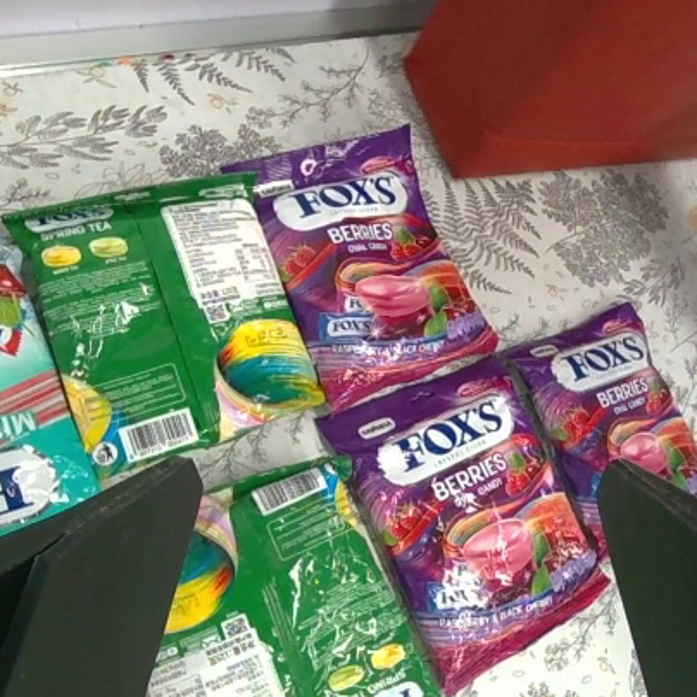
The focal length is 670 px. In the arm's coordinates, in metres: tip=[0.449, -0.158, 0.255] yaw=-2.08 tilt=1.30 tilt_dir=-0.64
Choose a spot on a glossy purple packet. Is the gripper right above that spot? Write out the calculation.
Glossy purple packet: at (606, 408)
Spot straight below the gripper: (221, 572)
Offset right in the image ~ 0.246 m
Offset up in the image ~ 0.123 m
Image right, in the arm's axes = (cos(yaw), sin(yaw)) = (cos(-2.08), sin(-2.08)) = (-0.487, -0.873)
Image up, in the arm's axes = (-sin(yaw), cos(yaw)) = (0.873, -0.487)
Move = offset right * image right + offset up * image up = 0.246 * (-0.487, -0.873) + 0.123 * (0.873, -0.487) = (-0.012, -0.275) m
Target = tip + move = (0.449, -0.158) + (-0.012, -0.275) = (0.437, -0.433) m
Distance to move = sqrt((-0.012)**2 + (-0.275)**2) = 0.275 m
Lined up (within 0.02 m)? 0.275 >= 0.02, so no
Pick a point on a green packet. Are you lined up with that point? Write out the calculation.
Green packet: at (292, 684)
Spot straight below the gripper: (221, 572)
Offset right in the image ~ 0.040 m
Offset up in the image ~ -0.050 m
Image right, in the arm's axes = (cos(yaw), sin(yaw)) = (cos(-2.08), sin(-2.08)) = (-0.487, -0.873)
Image up, in the arm's axes = (-sin(yaw), cos(yaw)) = (0.873, -0.487)
Move = offset right * image right + offset up * image up = 0.040 * (-0.487, -0.873) + (-0.050) * (0.873, -0.487) = (-0.063, -0.011) m
Target = tip + move = (0.449, -0.158) + (-0.063, -0.011) = (0.386, -0.169) m
Distance to move = sqrt((-0.063)**2 + (-0.011)**2) = 0.064 m
Lined up (within 0.02 m)? 0.064 >= 0.02, so no
